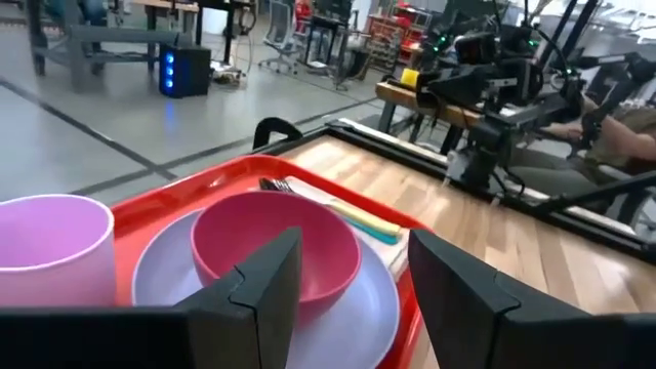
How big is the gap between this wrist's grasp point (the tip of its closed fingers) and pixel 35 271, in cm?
21.5

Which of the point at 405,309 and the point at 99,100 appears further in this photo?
the point at 99,100

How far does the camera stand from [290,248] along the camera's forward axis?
0.088 metres

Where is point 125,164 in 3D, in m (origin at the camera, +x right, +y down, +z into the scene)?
(-1.248, -0.142, 2.010)

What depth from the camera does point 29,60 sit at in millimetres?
3142

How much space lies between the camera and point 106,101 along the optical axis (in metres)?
2.742

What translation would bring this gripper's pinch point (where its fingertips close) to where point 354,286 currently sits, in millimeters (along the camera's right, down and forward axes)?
(17, 91, 262)

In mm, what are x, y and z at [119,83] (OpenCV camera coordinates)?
(-2053, -1016, 3202)

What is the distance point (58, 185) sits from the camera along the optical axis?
5.607 ft

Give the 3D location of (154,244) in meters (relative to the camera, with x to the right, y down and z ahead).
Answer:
(-0.170, 0.055, 0.318)

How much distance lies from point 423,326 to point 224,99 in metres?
3.515

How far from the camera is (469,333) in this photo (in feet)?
0.229

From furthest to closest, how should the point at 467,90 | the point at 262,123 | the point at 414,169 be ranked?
the point at 414,169 → the point at 262,123 → the point at 467,90

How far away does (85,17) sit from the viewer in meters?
2.664

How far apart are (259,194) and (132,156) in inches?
84.08

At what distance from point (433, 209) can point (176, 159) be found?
2.012 metres

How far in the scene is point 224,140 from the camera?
2630mm

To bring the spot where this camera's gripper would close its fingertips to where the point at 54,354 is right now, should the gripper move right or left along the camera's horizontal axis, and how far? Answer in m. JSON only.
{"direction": "left", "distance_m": 0.040}

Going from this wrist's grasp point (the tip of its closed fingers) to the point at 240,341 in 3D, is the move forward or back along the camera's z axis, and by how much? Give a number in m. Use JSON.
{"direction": "back", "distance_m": 0.056}

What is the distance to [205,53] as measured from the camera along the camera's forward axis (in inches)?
125.52

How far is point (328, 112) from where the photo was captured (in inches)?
155.75

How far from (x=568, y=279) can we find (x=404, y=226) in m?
0.268

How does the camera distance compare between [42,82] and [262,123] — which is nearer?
[262,123]

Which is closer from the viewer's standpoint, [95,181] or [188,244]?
[188,244]

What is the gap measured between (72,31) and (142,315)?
11.327 ft

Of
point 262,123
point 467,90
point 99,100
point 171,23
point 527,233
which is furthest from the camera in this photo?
point 171,23

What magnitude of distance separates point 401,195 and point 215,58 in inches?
166.31
